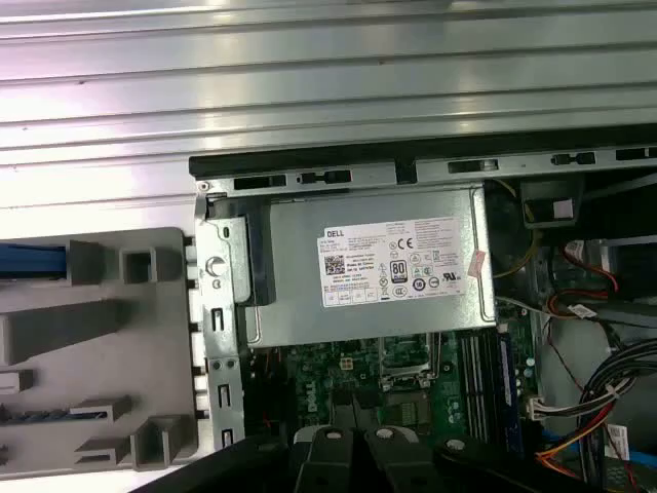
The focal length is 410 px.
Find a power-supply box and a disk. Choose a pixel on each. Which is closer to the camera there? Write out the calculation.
Power-supply box: pixel (380, 262), depth: about 22.0 cm
Disk: pixel (31, 262), depth: about 29.2 cm
Depths: 22.0 < 29.2
Answer: power-supply box
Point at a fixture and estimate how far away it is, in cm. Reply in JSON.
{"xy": [104, 340], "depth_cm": 36.2}
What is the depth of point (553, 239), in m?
0.328
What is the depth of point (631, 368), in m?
0.302
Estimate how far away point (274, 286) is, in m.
0.218
